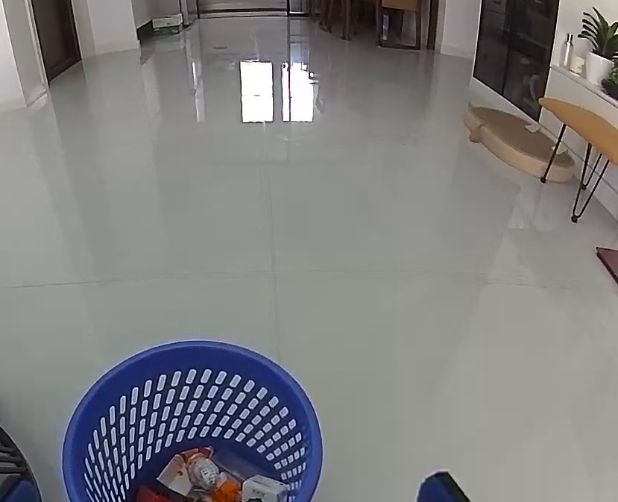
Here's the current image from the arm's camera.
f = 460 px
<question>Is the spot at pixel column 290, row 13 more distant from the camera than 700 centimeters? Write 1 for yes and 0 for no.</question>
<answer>0</answer>
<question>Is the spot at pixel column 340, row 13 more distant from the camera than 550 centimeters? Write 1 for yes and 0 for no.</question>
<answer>0</answer>
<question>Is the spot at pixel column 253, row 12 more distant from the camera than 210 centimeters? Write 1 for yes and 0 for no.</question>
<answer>1</answer>
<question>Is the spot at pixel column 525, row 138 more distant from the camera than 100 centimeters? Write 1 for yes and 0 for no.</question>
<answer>1</answer>
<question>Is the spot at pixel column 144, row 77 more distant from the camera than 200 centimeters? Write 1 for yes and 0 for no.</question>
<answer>1</answer>
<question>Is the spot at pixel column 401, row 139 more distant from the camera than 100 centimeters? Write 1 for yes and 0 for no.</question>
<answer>1</answer>
